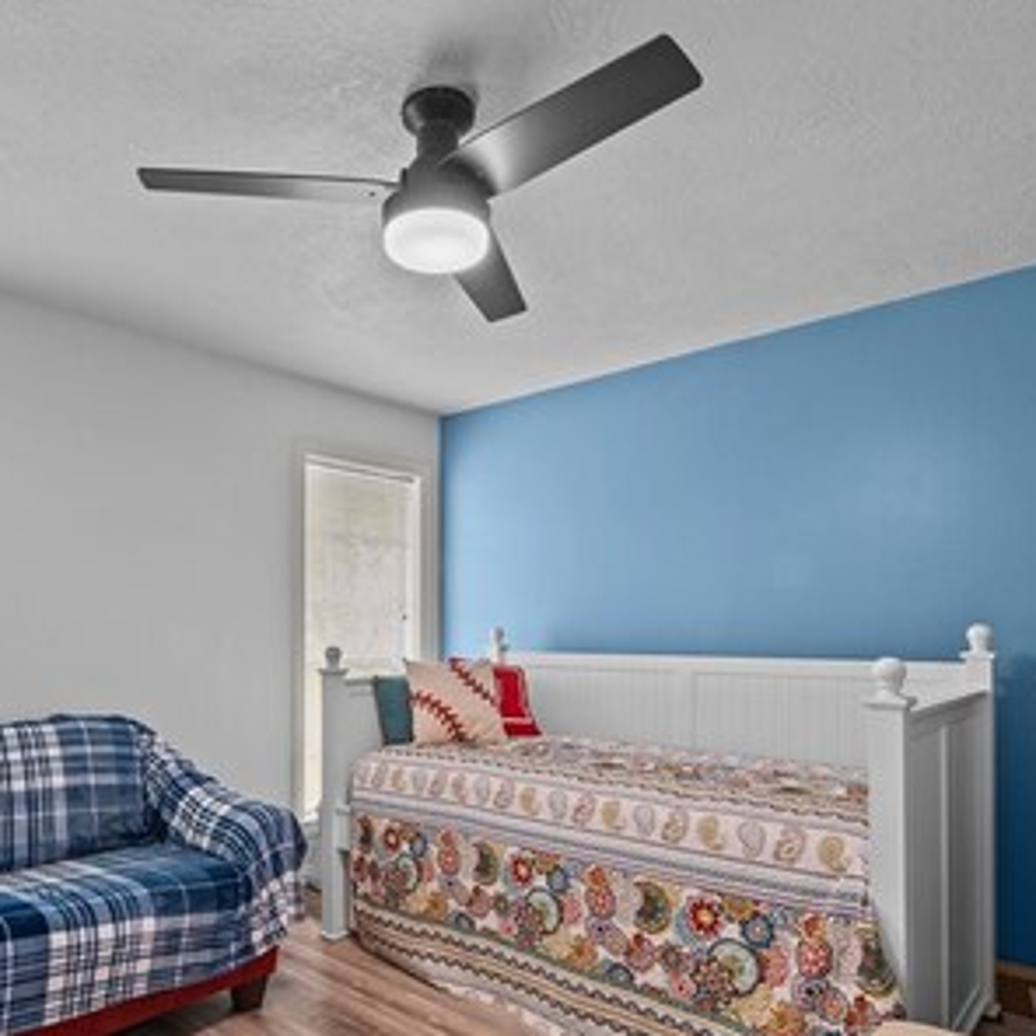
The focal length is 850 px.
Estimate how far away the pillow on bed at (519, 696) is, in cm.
379.1
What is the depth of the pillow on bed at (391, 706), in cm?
349.0
